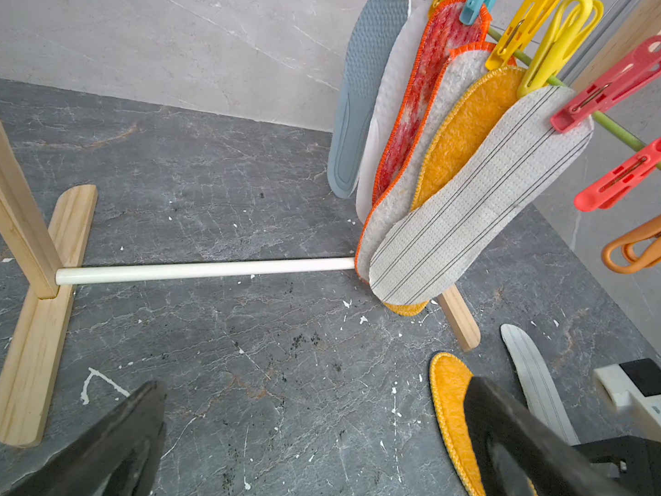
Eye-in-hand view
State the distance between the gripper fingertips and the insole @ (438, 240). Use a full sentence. Right now, the insole @ (438, 240) is 206 millimeters from the gripper tips.
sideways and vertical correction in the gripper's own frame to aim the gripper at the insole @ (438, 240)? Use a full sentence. To center the insole @ (438, 240) on the tool axis, the gripper moves 106 millimeters right and 40 millimeters down.
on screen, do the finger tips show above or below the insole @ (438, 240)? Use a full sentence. In the picture, the finger tips are below the insole @ (438, 240).
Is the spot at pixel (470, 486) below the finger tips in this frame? Yes.
